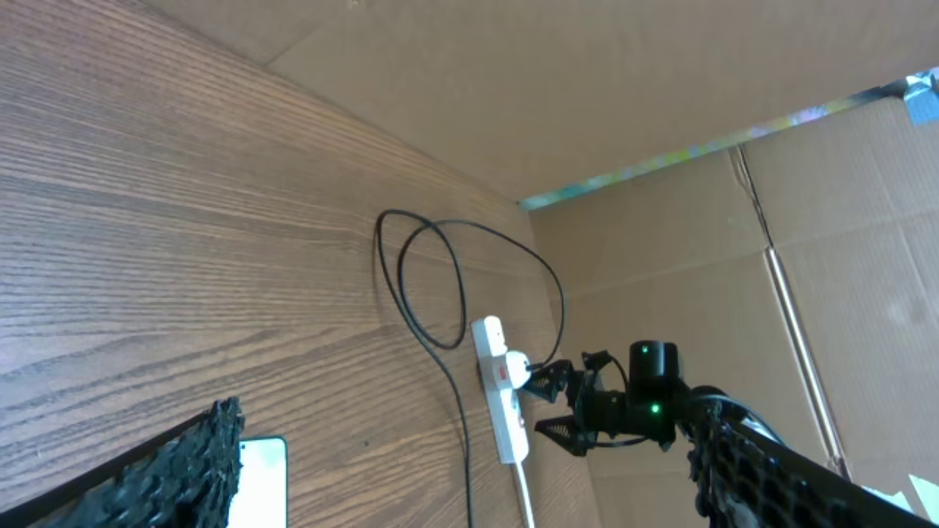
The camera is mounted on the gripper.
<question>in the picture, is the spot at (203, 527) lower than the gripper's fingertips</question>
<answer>yes</answer>
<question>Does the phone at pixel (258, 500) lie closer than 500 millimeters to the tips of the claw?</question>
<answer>yes</answer>
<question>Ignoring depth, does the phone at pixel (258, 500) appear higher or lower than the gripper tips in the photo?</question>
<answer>lower</answer>
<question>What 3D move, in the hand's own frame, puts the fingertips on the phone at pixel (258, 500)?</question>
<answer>left by 146 millimeters, down by 218 millimeters, forward by 150 millimeters</answer>
